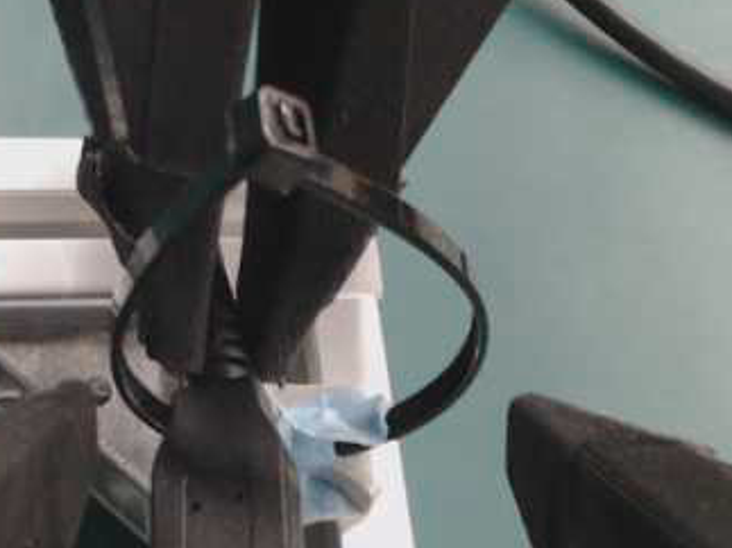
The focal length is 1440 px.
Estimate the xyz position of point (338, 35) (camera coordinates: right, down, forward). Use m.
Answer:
(-0.003, -0.024, 0.144)

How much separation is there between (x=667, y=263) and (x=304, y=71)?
0.130 metres

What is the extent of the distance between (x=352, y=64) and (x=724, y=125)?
0.158 m

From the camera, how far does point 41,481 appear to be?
0.133 meters

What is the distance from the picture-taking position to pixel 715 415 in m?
0.249

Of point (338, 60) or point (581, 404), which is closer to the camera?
point (338, 60)

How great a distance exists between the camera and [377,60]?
5.67 inches

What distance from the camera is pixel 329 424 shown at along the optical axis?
0.189 meters

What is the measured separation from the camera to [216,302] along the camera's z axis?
175 mm

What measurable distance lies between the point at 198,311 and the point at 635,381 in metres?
0.111

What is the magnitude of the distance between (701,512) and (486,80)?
0.175m

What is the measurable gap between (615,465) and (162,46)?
57 mm

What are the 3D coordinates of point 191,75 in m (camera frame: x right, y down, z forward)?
(-0.017, -0.019, 0.140)

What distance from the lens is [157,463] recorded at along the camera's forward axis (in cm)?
16.6

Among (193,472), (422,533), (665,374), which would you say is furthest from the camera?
(665,374)

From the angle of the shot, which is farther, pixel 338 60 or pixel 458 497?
pixel 458 497

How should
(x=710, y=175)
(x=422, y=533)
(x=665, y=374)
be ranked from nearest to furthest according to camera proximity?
(x=422, y=533) → (x=665, y=374) → (x=710, y=175)

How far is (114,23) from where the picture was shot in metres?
0.135

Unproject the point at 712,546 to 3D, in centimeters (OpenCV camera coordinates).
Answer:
(2.6, 2.0, 10.7)

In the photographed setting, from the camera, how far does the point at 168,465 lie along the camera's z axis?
16.5cm

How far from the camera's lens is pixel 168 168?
0.145m

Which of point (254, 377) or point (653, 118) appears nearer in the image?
point (254, 377)

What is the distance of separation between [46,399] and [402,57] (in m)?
0.052
